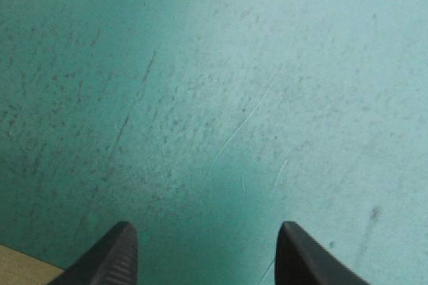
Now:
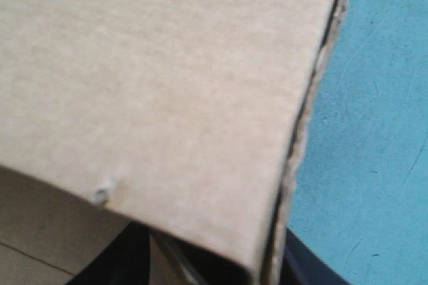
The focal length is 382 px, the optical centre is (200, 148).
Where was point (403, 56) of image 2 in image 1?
[271, 149]
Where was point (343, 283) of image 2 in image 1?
on the gripper
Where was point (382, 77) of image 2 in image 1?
[248, 173]
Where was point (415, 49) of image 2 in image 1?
[283, 140]
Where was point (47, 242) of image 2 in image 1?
out of view
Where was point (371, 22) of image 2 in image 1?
[242, 108]
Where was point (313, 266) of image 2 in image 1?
on the gripper
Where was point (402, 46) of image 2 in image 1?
[271, 137]
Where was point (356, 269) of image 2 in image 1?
out of view
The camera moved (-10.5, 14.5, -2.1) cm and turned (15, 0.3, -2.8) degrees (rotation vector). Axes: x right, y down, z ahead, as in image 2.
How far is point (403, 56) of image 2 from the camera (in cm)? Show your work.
Match in image 1: (271, 149)
Lens distortion: small
Without the rotation = (271, 149) rotated by (-15, -0.3, 2.8) degrees = (269, 255)
Parallax in y = 255 - 56 = 199 px
Pixels from centre = 255 - 148 = 107 px
Depth = (focal length * move down - pixels from centre * move ahead) / parallax = (382 * 14.5 - 107 * (-2.1)) / 199 = (5539 - (-224.7)) / 199 = 5763.7 / 199 = 29.0 cm
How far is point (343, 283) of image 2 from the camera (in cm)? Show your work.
Match in image 1: it moves with the camera, so can't triangulate
Depth by eye: about 8.5 cm
